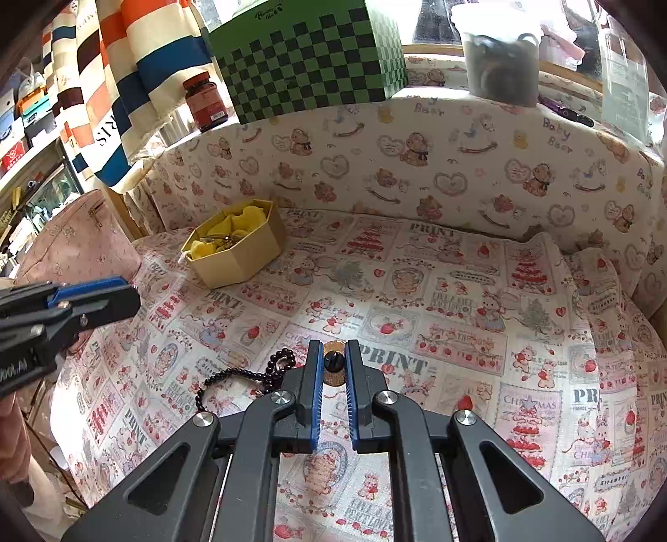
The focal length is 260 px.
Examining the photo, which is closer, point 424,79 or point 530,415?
point 530,415

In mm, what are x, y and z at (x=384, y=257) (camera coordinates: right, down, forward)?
(51, -24, 254)

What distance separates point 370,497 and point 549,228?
30.0 cm

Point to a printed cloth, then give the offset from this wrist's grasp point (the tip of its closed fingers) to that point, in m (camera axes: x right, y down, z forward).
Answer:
(459,333), offset (0.094, 0.003, 0.046)

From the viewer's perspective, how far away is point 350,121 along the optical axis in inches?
8.94

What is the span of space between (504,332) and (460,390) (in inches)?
2.46

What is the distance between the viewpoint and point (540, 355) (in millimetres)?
143

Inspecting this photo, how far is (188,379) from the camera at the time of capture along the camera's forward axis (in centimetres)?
18.8

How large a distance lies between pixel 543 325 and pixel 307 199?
12.32 inches

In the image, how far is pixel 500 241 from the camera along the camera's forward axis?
0.779 ft

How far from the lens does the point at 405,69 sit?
228 millimetres

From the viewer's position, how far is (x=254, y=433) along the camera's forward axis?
0.062 meters

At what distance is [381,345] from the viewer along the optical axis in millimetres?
184

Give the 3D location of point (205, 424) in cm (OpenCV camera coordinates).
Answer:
(-4.0, 4.4, 6.3)

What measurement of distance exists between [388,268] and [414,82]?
0.818 feet

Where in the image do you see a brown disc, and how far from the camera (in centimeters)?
(335, 377), 11.9 centimeters

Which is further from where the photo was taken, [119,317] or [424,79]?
[424,79]

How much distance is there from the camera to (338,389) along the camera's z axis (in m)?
0.168

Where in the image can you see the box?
(237, 249)

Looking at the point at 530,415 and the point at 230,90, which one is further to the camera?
the point at 230,90

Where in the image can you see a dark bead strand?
(250, 375)
